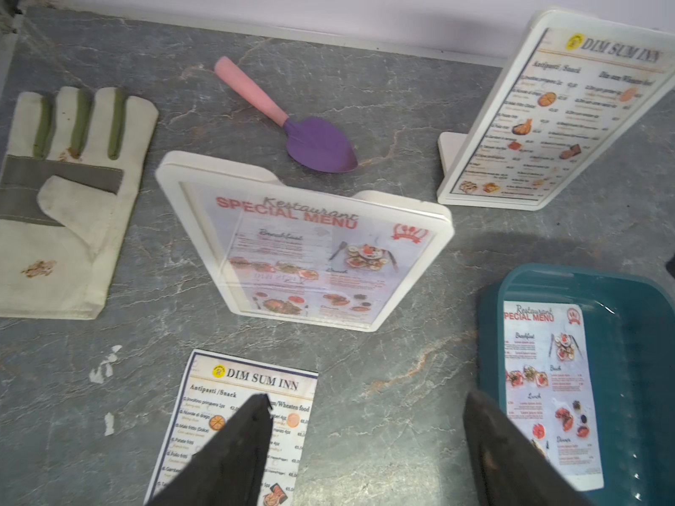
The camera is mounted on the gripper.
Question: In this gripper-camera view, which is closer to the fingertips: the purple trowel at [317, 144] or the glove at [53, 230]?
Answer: The purple trowel.

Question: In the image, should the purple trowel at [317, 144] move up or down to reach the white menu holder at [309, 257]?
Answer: Down.

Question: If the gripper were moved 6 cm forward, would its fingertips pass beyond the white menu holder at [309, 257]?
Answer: No.

